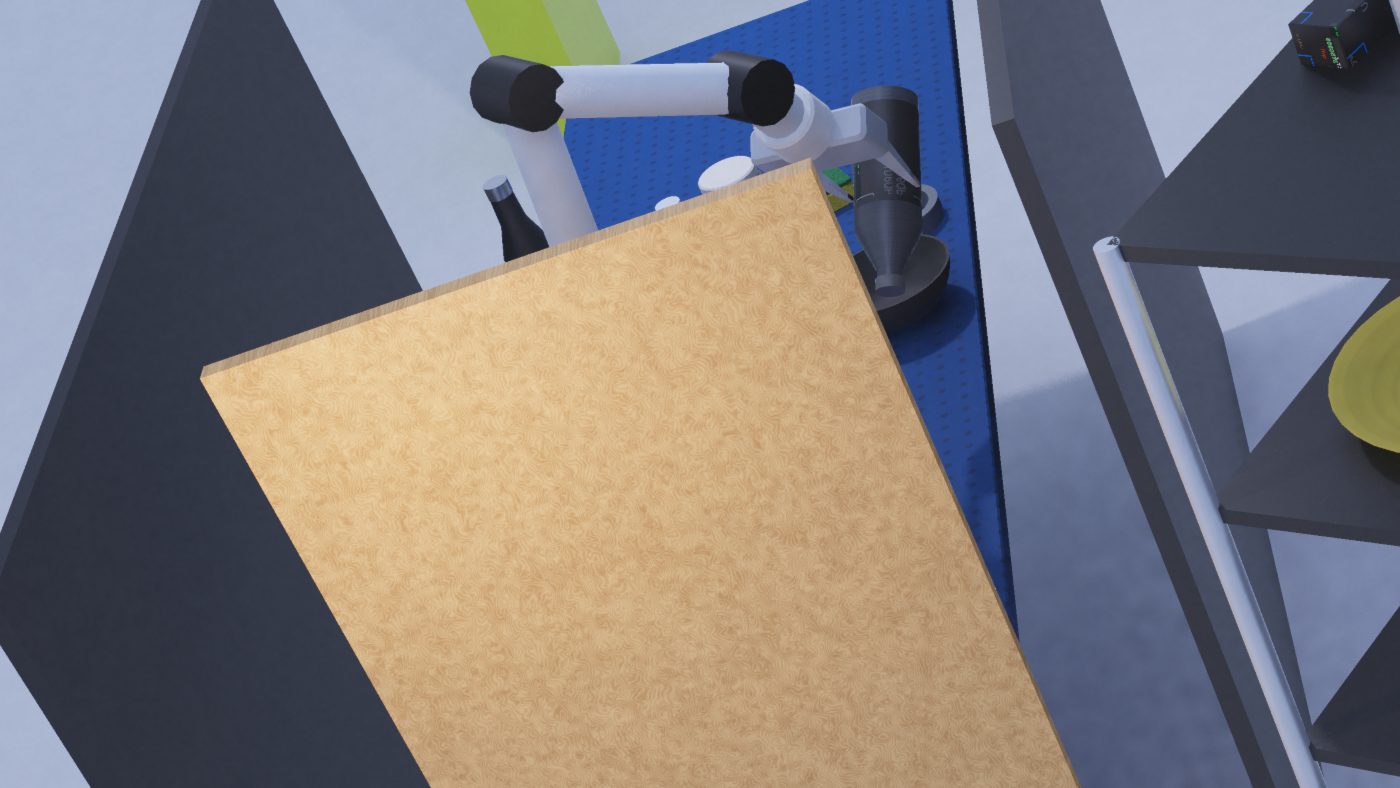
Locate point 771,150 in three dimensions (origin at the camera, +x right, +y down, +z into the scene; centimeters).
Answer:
(6.9, -23.4, 304.0)

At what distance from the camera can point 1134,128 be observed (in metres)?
4.088

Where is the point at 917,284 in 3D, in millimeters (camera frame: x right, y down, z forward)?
(240, -121, 3488)

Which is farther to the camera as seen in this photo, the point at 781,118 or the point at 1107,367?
the point at 781,118

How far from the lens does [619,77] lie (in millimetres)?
2922

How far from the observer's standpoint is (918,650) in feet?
9.344

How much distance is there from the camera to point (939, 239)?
11.339ft

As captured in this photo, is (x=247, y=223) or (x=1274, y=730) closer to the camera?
(x=1274, y=730)

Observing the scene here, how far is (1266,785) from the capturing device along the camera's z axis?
9.866 feet

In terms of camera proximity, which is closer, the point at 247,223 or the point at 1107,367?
the point at 1107,367

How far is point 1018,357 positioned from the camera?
15.368 ft

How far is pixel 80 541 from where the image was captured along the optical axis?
10.331 ft

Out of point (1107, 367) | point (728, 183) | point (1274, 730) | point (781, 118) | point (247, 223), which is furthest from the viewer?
point (247, 223)

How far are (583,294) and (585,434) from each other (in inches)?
5.50

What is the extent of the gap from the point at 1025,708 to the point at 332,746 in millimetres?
1041

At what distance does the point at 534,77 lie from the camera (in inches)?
113.80

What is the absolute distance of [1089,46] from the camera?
12.370 feet

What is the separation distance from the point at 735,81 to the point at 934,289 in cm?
53.9

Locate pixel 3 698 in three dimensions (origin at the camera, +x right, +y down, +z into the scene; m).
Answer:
(-1.106, 0.484, 5.023)

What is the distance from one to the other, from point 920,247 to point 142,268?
34.13 inches

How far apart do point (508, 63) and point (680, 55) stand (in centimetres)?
137.3

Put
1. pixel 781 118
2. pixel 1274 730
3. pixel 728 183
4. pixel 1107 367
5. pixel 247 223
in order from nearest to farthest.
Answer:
pixel 1107 367, pixel 781 118, pixel 1274 730, pixel 728 183, pixel 247 223

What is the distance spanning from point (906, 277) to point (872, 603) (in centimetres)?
75.0
